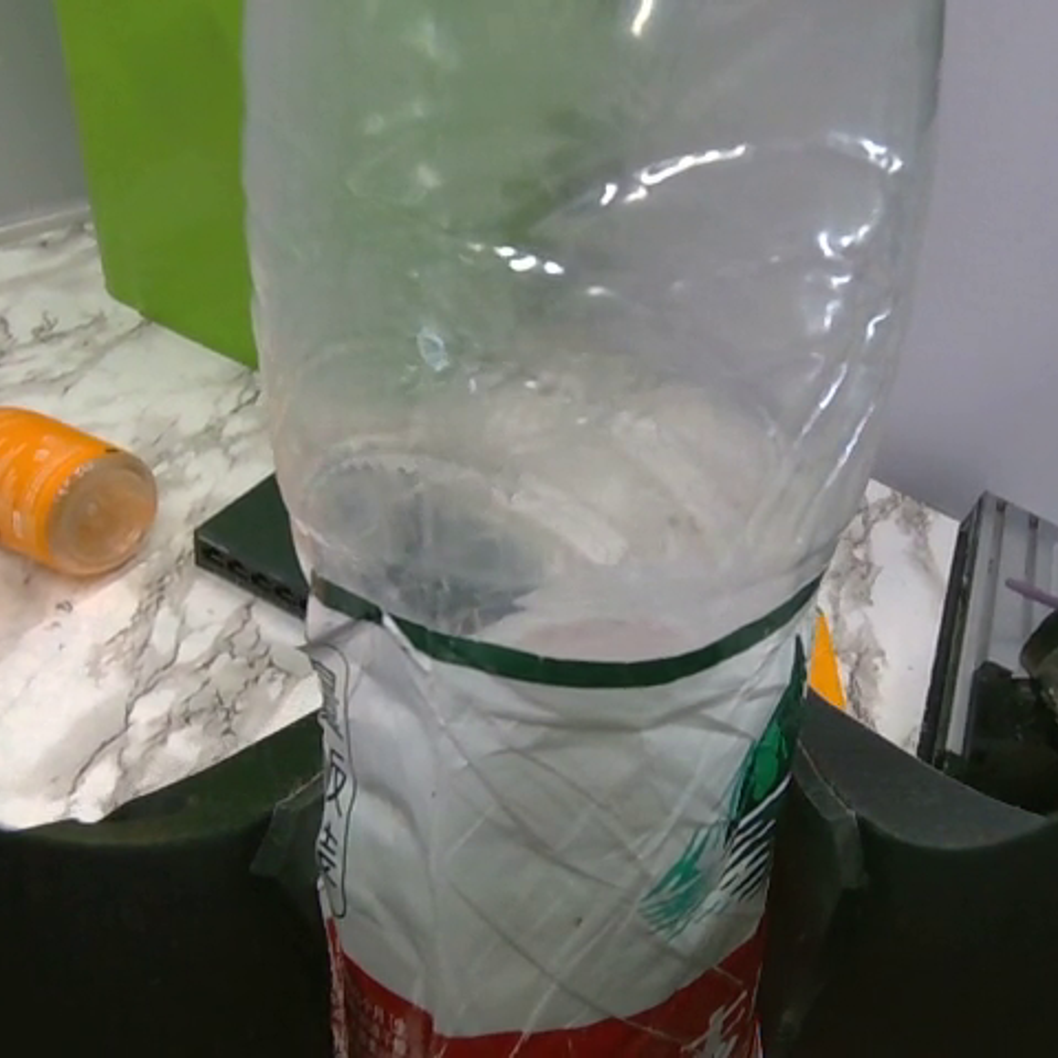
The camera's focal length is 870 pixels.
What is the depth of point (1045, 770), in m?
0.45
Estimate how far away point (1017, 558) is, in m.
0.68
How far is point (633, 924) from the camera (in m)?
0.07
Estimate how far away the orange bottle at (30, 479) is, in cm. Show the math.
Real size ≈ 6.6 cm
Opposite edges: (0, 548), (58, 419)
Size in pixels = √((58 - 0)² + (548 - 419)²) = 141 px
Depth = focal length · real size / size in pixels = 870 · 6.6 / 141 = 40.7 cm
